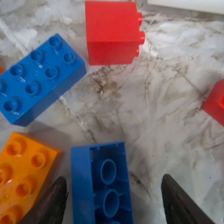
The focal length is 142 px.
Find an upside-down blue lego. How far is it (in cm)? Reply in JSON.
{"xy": [101, 185], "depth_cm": 8.6}
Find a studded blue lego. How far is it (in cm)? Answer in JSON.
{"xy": [34, 81], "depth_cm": 10.1}
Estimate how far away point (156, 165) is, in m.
0.113
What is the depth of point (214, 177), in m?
0.115
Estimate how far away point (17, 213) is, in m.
0.081
